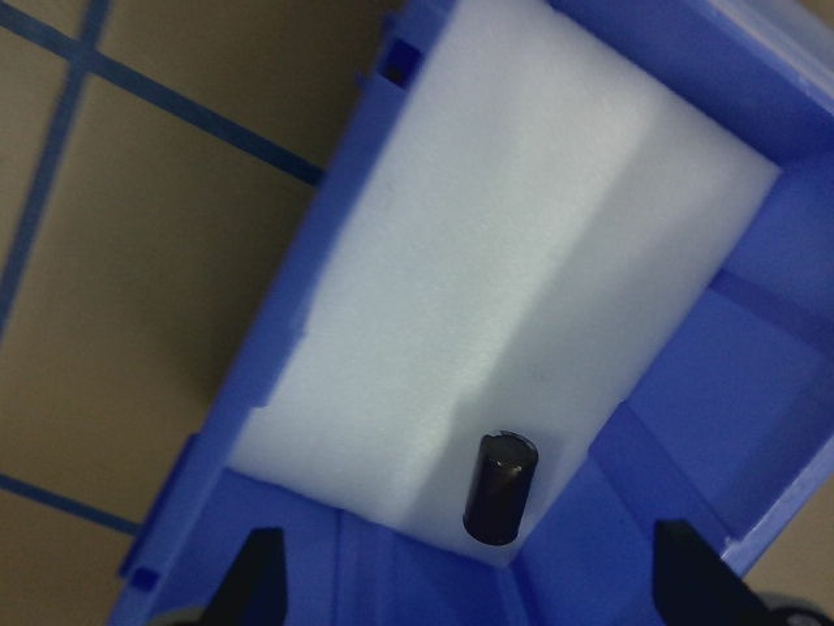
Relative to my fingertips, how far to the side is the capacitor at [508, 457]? 1.5 in to the right
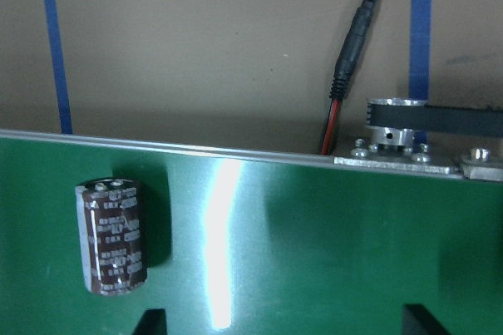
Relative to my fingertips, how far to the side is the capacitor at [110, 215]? 3.1 in to the left
